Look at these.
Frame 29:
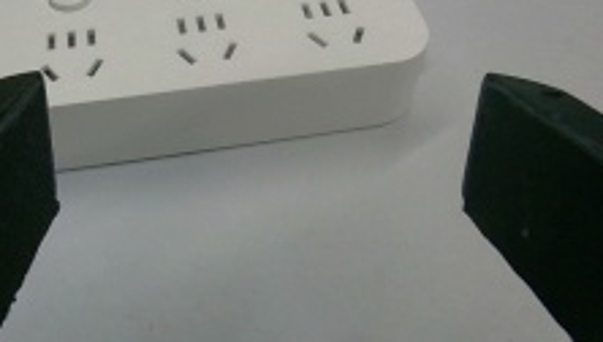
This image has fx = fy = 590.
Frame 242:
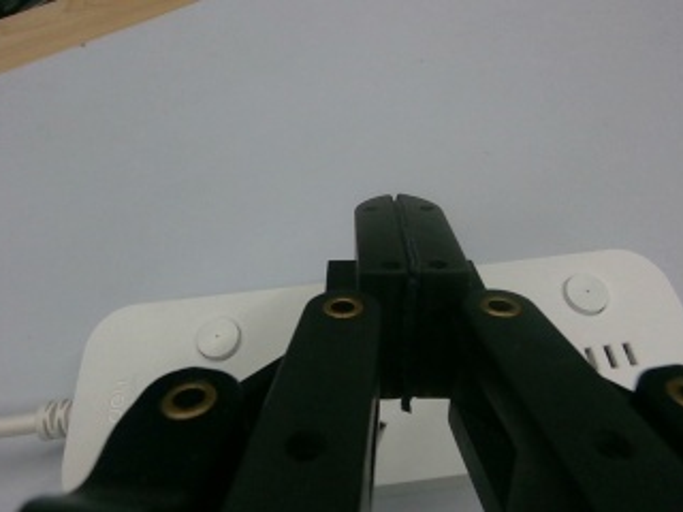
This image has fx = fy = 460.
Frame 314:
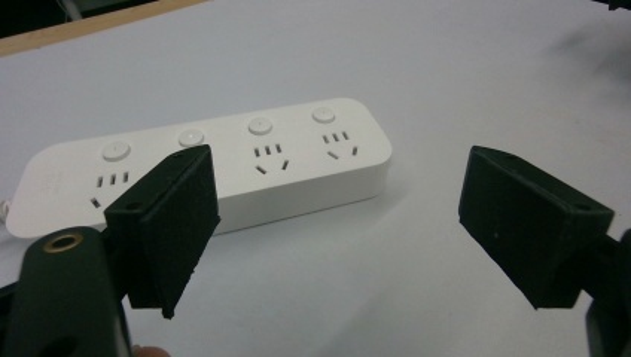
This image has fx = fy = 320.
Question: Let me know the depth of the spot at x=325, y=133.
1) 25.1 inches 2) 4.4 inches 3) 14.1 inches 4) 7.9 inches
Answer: 4)

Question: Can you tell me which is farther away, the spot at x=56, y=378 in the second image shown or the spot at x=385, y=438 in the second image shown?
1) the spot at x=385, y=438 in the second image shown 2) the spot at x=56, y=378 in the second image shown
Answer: 2)

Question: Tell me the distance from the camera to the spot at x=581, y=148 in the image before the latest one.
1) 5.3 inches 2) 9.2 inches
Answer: 2)

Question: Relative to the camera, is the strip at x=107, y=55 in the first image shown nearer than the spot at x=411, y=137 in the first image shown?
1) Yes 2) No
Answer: 1)

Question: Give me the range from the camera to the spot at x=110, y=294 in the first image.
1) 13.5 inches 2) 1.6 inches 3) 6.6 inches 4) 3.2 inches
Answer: 3)

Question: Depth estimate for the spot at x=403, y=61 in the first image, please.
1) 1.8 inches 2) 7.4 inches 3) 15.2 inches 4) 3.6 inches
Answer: 2)

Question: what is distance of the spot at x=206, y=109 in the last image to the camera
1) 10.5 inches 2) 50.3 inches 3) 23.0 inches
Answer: 1)

